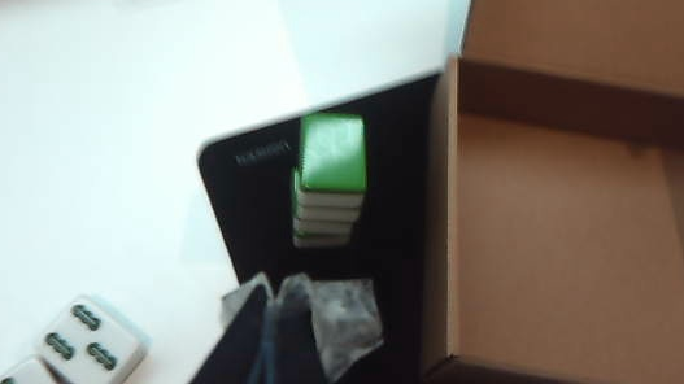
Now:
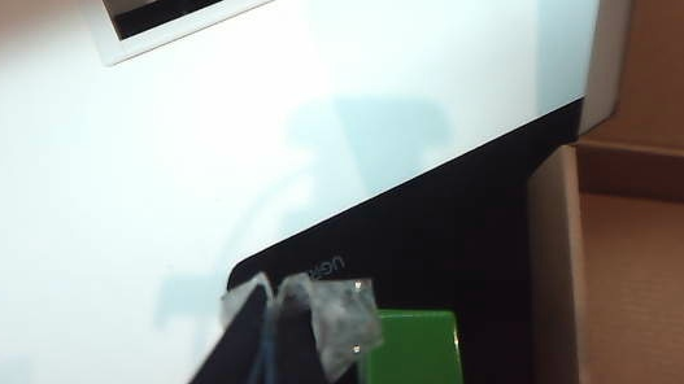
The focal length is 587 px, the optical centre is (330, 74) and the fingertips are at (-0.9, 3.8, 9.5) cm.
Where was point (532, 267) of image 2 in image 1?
[427, 159]
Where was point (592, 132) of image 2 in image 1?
[467, 43]
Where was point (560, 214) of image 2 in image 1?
[444, 104]
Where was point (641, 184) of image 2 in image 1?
[508, 103]
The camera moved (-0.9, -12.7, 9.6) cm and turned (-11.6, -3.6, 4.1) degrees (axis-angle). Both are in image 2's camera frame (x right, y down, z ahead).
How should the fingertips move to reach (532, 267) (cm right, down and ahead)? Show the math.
Match in image 1: (427, 159)
Lens distortion: small
With the camera's turn undone = (427, 159) rotated by (11.6, 3.6, -4.1) degrees = (466, 31)
Shift in y = 31 - 267 = -236 px
Pixels from centre = 31 - 74 = -43 px
Depth = (focal length × move down - pixels from centre × move ahead) / shift = (587 × (-12.7) - (-43) × 9.6) / (-236) = (-7454.9 - (-412.8)) / (-236) = -7042.1 / (-236) = 29.8 cm
Right of the camera = (x - centre x) × depth / focal length = (532 - 330) × 29.8 / 587 = 10.3 cm
Down from the camera = (y - centre y) × depth / focal length = (267 - 74) × 29.8 / 587 = 9.8 cm
Offset = (right, down, depth) - fingertips = (10.3, 9.8, 29.8) - (-0.9, 3.8, 9.5) = (11.2, 6.0, 20.3) cm
Between the fingers? no
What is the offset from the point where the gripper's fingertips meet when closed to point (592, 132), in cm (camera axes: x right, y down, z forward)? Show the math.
Match in image 1: (467, 43)
Lens distortion: small
With the camera's turn undone = (467, 43) rotated by (11.6, 3.6, -4.1) degrees = (505, -92)
Shift in y = -92 - 132 = -224 px
Pixels from centre = -92 - 74 = -166 px
Depth = (focal length × move down - pixels from centre × move ahead) / shift = (587 × (-12.7) - (-166) × 9.6) / (-224) = (-7454.9 - (-1593.6)) / (-224) = -5861.3 / (-224) = 26.2 cm
Right of the camera = (x - centre x) × depth / focal length = (592 - 330) × 26.2 / 587 = 11.7 cm
Down from the camera = (y - centre y) × depth / focal length = (132 - 74) × 26.2 / 587 = 2.6 cm
Offset = (right, down, depth) - fingertips = (11.7, 2.6, 26.2) - (-0.9, 3.8, 9.5) = (12.6, -1.2, 16.7) cm
Between the fingers? no
